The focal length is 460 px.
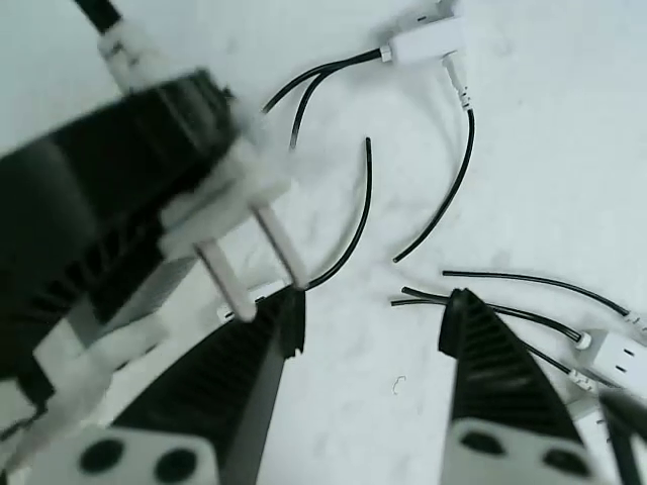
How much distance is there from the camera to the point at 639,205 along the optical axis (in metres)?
0.329

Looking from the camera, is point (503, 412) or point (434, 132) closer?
point (503, 412)

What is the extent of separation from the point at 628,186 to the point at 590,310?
0.313ft

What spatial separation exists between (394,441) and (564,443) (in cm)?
25.4

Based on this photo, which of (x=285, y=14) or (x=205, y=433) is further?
(x=285, y=14)

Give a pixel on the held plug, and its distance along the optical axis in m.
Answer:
[227, 192], 0.102 m

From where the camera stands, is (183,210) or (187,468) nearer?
(187,468)

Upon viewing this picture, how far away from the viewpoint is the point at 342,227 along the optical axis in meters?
0.333

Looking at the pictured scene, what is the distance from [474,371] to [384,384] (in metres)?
0.230

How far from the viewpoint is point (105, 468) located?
0.070 meters

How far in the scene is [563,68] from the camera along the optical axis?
0.348m

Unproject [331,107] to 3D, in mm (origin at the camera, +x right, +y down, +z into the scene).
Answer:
(10, -98, 348)

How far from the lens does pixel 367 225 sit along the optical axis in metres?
0.332

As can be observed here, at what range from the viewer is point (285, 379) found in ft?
1.038

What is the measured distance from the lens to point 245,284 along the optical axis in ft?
1.077

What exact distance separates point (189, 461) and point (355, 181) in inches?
11.01

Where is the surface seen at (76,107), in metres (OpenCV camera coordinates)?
(-0.189, -0.101, 0.362)

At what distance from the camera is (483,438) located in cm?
7.7
